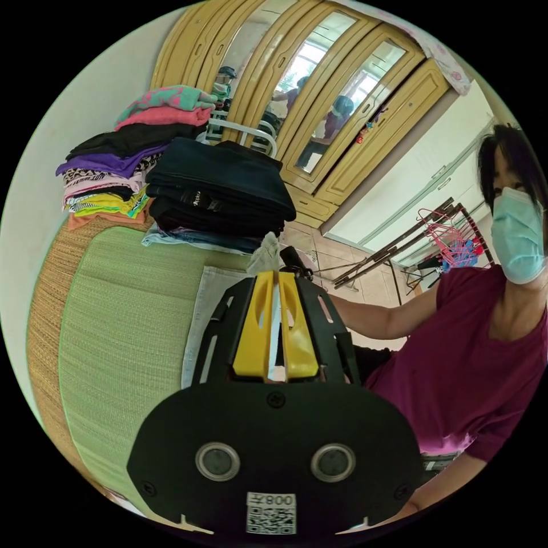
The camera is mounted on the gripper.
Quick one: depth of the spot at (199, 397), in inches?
It's about 1.8 inches away.

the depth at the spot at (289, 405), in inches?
That's 1.8 inches.

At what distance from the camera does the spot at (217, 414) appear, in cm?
It's about 4.1 centimeters away.

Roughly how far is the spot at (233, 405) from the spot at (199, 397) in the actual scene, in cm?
They're about 1.3 centimeters apart.

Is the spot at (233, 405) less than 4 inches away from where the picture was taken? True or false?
true

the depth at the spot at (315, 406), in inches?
Close to 1.8 inches.

